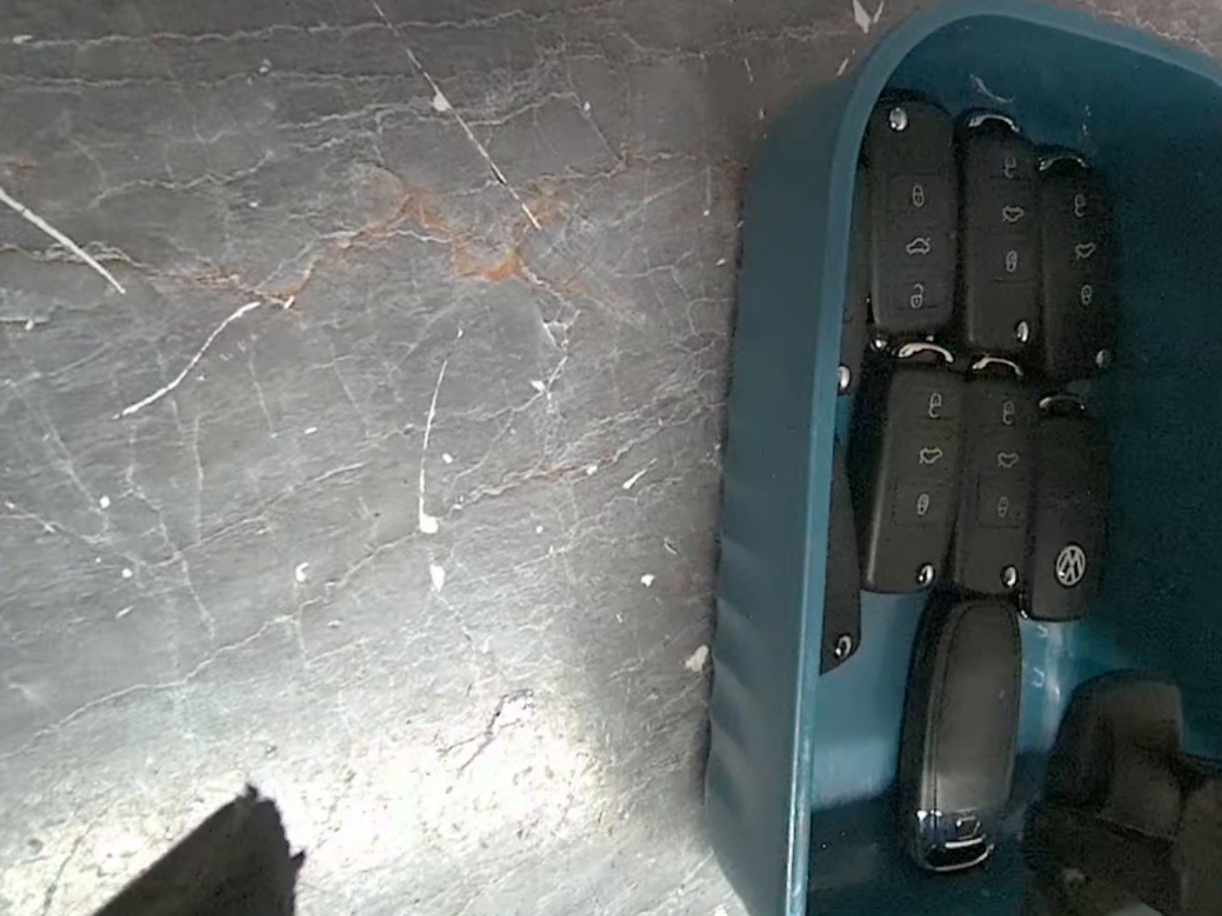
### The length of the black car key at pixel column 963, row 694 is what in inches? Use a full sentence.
Based on the photo, the length of the black car key at pixel column 963, row 694 is estimated at 3.1in.

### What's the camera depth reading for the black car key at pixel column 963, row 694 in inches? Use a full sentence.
The depth at the black car key at pixel column 963, row 694 is 11.2in.

